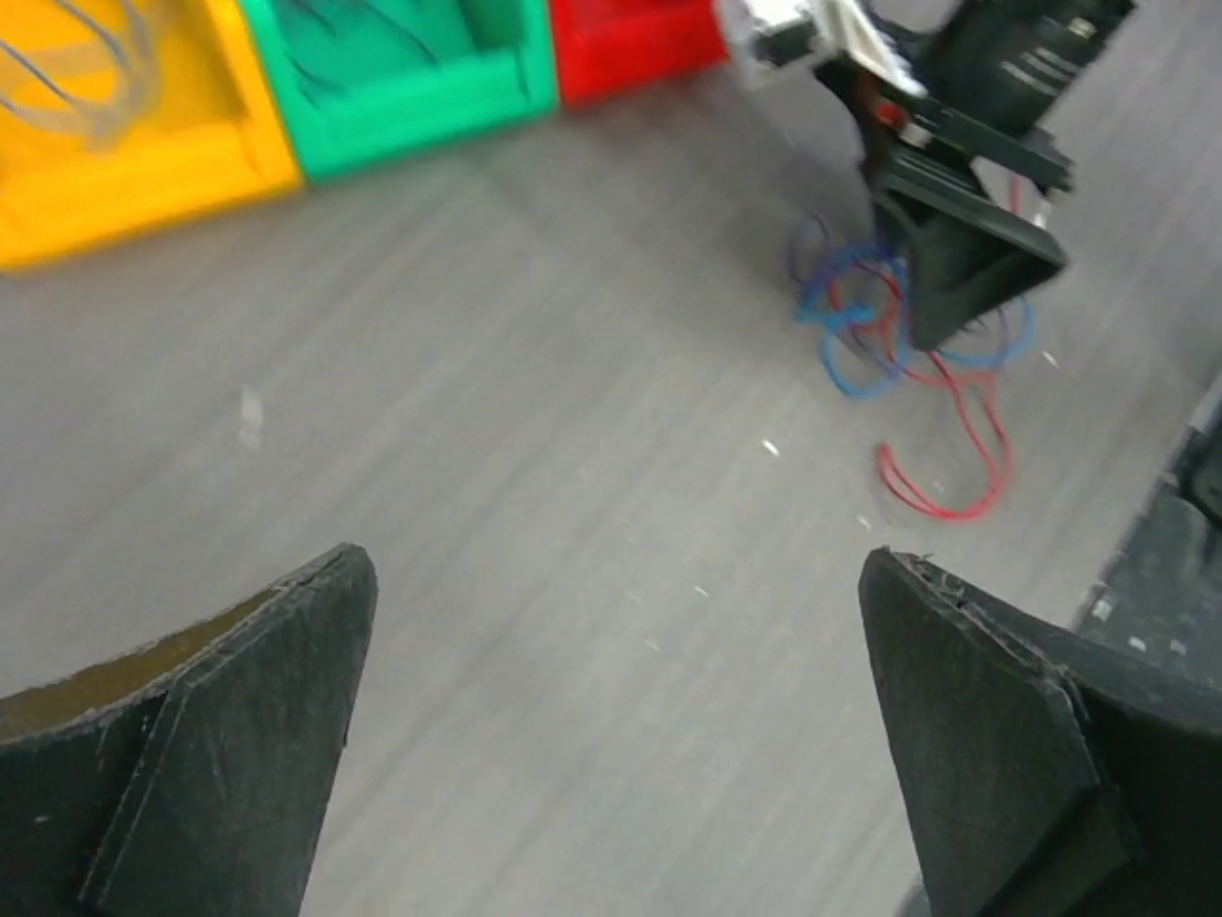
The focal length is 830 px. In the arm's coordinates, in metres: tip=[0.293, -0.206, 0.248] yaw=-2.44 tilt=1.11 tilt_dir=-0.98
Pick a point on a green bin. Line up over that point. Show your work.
Green bin: at (445, 81)
Where the gripper would land: (518, 616)
Error right in the image ≈ -0.044 m
Error up in the image ≈ 0.226 m
Image right, in the arm's axes = (cos(yaw), sin(yaw)) = (cos(-2.44), sin(-2.44)) = (-0.764, -0.645)
Image up, in the arm's axes = (-sin(yaw), cos(yaw)) = (0.645, -0.764)
Move = error right × image right + error up × image up = -0.044 × (-0.764, -0.645) + 0.226 × (0.645, -0.764) = (0.179, -0.144) m
New position = tip + move = (0.293, -0.206) + (0.179, -0.144) = (0.472, -0.350) m
Length of the move = √(0.179² + (-0.144)²) = 0.230 m
Lined up before the move (within 0.02 m)? 0.230 ≥ 0.02, so no
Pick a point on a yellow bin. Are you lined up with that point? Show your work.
Yellow bin: at (75, 113)
Where the gripper would land: (518, 616)
Error right in the image ≈ -0.200 m
Error up in the image ≈ 0.211 m
Image right, in the arm's axes = (cos(yaw), sin(yaw)) = (cos(-2.44), sin(-2.44)) = (-0.764, -0.645)
Image up, in the arm's axes = (-sin(yaw), cos(yaw)) = (0.645, -0.764)
Move = error right × image right + error up × image up = -0.200 × (-0.764, -0.645) + 0.211 × (0.645, -0.764) = (0.289, -0.032) m
New position = tip + move = (0.293, -0.206) + (0.289, -0.032) = (0.582, -0.238) m
Length of the move = √(0.289² + (-0.032)²) = 0.291 m
Lined up (within 0.02 m)? 0.291 ≥ 0.02, so no
